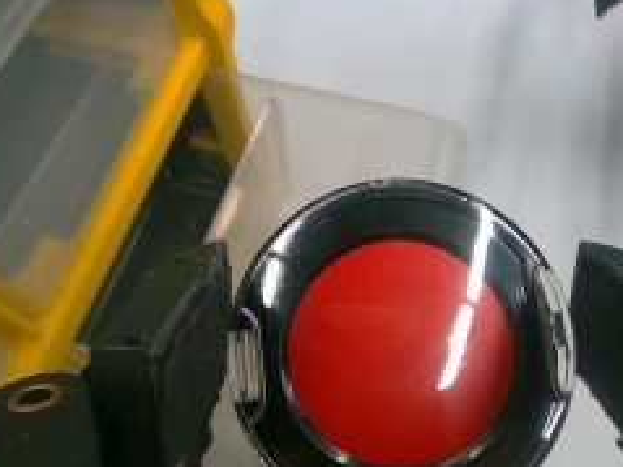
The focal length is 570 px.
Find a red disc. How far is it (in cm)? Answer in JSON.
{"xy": [400, 350], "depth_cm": 8.5}
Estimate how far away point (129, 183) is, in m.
0.185
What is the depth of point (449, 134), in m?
0.213
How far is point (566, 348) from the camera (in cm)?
8.5
